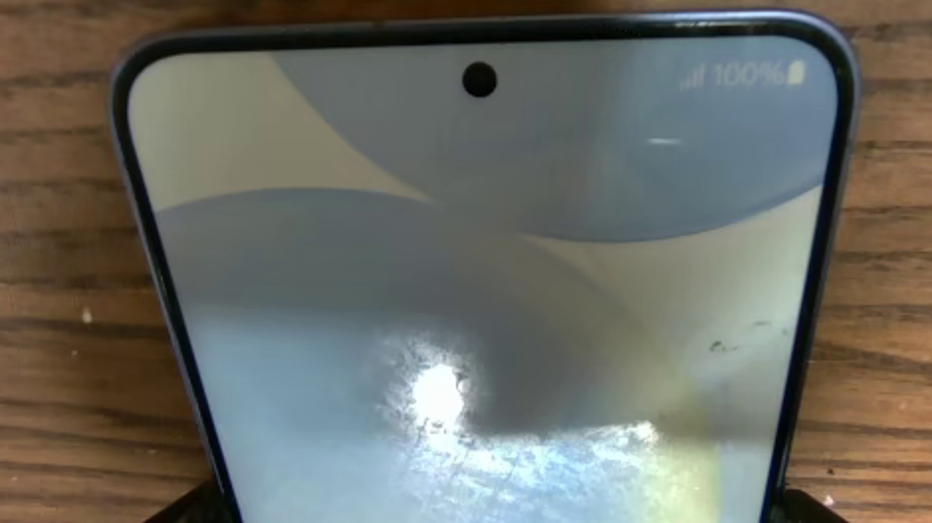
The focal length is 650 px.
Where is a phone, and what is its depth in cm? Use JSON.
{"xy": [486, 216], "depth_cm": 6.9}
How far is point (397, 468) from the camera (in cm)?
8.3
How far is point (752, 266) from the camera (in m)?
0.07
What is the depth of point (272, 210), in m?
0.07
